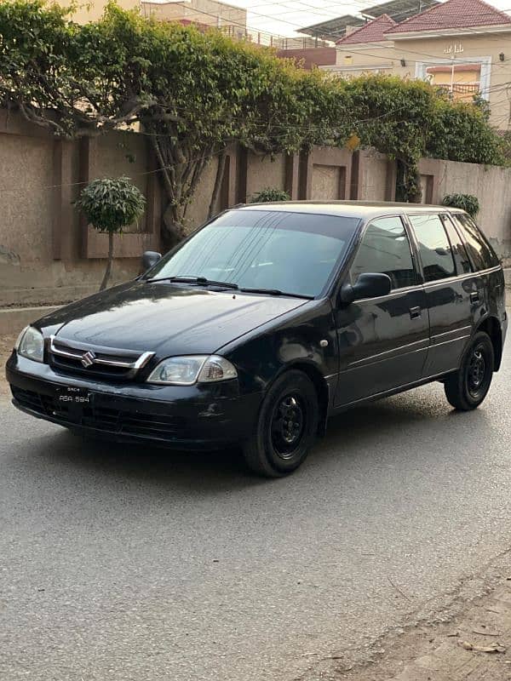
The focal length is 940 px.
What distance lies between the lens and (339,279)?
6.41 m

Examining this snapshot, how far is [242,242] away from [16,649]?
3.95 metres

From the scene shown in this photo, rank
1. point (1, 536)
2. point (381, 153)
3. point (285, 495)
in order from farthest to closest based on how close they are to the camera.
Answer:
1. point (381, 153)
2. point (285, 495)
3. point (1, 536)

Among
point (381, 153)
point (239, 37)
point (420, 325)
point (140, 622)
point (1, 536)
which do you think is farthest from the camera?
point (381, 153)

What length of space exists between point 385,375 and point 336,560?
2.29 metres

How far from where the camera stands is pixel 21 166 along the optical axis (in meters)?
12.0

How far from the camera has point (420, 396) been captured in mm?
8773

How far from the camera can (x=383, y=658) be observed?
12.1 ft

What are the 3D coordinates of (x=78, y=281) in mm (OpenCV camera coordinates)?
(-2454, -822, 13016)

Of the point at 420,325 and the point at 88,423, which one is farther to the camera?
the point at 420,325

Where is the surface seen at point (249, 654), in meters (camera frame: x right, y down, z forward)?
(-0.02, 1.22, 3.65)

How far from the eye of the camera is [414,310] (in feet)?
23.1

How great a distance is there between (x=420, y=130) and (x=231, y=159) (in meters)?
6.56

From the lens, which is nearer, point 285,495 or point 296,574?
point 296,574

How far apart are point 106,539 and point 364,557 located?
1.31m

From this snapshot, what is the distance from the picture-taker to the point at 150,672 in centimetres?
346

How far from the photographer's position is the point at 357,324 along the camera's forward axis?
21.1 feet

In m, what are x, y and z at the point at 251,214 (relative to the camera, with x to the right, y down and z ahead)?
(-0.03, -0.98, 7.27)

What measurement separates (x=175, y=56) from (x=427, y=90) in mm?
8836

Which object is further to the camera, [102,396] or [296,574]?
[102,396]

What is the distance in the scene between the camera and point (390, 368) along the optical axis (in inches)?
267

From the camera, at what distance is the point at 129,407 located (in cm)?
543

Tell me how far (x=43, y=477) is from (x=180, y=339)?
1.21 m
